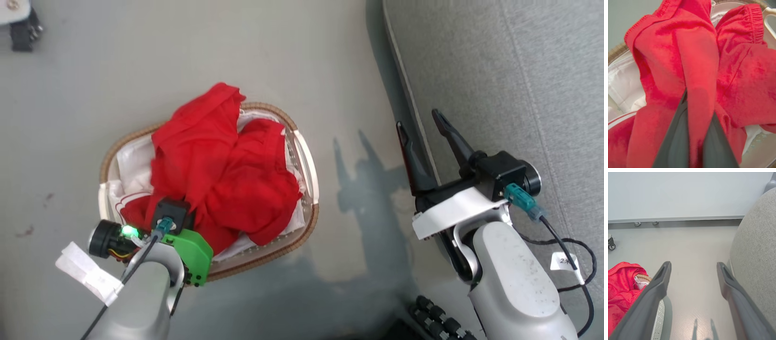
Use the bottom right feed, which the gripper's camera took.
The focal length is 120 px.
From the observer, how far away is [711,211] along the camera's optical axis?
0.55m

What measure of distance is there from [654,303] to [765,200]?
0.27 metres

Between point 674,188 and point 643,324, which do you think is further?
point 674,188

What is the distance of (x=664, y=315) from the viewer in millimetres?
392

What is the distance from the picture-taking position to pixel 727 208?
1.757ft

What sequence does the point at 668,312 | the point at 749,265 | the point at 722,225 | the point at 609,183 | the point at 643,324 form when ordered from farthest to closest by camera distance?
the point at 722,225
the point at 609,183
the point at 668,312
the point at 749,265
the point at 643,324

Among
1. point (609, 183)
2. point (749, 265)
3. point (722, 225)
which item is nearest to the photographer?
point (749, 265)

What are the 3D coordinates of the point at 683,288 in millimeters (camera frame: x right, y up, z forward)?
(-34, -127, 444)

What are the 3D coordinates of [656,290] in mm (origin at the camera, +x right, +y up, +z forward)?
(-25, -24, 79)

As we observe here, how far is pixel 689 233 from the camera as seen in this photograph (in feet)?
2.04

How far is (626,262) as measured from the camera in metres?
0.31

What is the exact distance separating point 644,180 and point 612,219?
31.2 centimetres

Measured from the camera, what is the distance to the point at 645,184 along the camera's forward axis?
0.46m

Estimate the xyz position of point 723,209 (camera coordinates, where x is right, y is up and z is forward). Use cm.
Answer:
(14.6, 21.9, 53.8)

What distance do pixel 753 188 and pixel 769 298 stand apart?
0.46 m

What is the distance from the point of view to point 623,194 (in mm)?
490

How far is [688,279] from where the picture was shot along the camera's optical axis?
465 millimetres

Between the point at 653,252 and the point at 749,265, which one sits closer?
the point at 749,265

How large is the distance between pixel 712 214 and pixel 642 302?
56.1 centimetres

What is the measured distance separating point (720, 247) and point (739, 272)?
276 mm

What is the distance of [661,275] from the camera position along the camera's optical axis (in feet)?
0.30

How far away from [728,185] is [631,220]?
0.51 m

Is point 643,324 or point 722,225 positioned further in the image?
point 722,225
